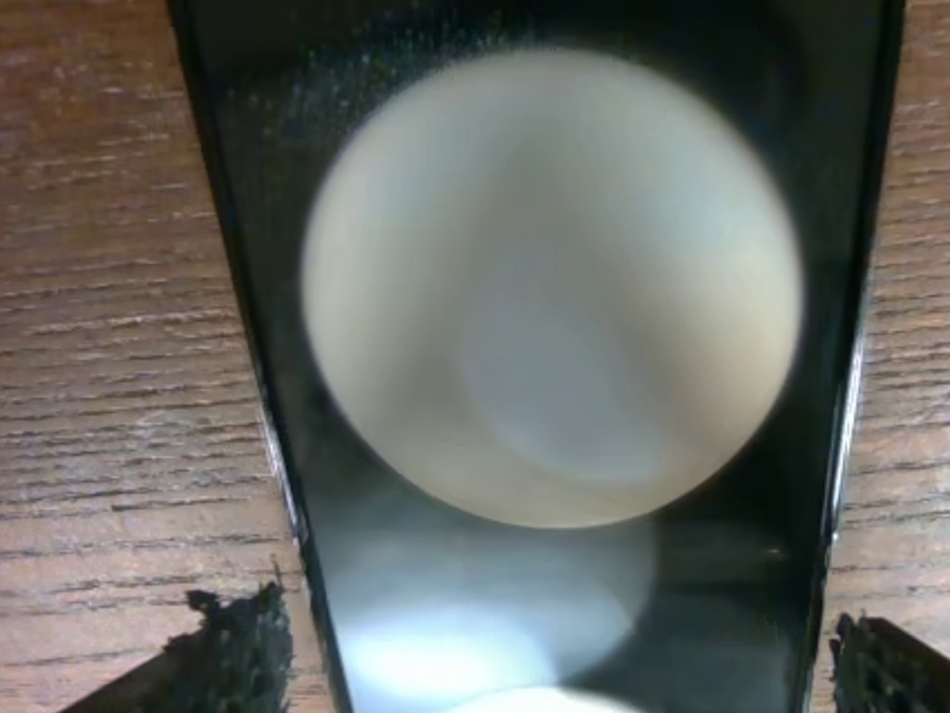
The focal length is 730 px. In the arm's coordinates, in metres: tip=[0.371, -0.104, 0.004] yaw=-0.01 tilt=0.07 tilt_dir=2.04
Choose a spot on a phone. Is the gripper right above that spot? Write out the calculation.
Phone: pixel (624, 631)
Where the gripper would land: (574, 600)
Offset right in the picture ≈ 0.007 m
Offset up in the picture ≈ -0.006 m
Picture right, in the arm's axes = (cos(yaw), sin(yaw)) = (cos(-0.01), sin(-0.01)) = (1.000, -0.010)
Picture up, in the arm's axes = (-sin(yaw), cos(yaw)) = (0.010, 1.000)
Move = offset right × picture right + offset up × picture up = 0.007 × (1.000, -0.010) + (-0.006) × (0.010, 1.000) = (0.007, -0.006) m
New position = tip + move = (0.371, -0.104) + (0.007, -0.006) = (0.378, -0.110) m
Length of the move = √(0.007² + (-0.006)²) = 0.009 m
Lined up (within 0.02 m)? 0.009 < 0.02, so yes
